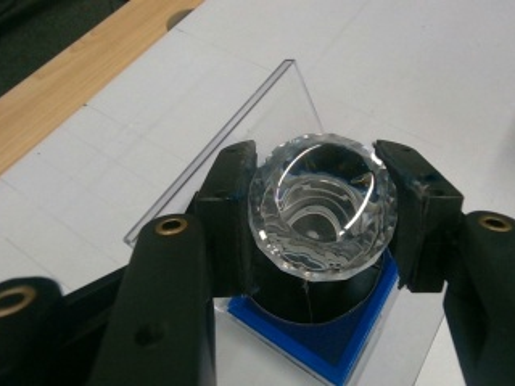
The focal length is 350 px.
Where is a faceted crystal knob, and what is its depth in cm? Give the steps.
Location: (322, 200)
Edge pixels: (322, 135), (322, 280)
Apparent span = 280 - 135 = 145 px
Actual span ≈ 4.0 cm
Depth = focal length × actual span / apparent span = 350 × 4.0 / 145 = 9.7 cm
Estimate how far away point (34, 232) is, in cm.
25.4
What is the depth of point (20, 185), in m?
0.272
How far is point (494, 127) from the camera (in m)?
0.295
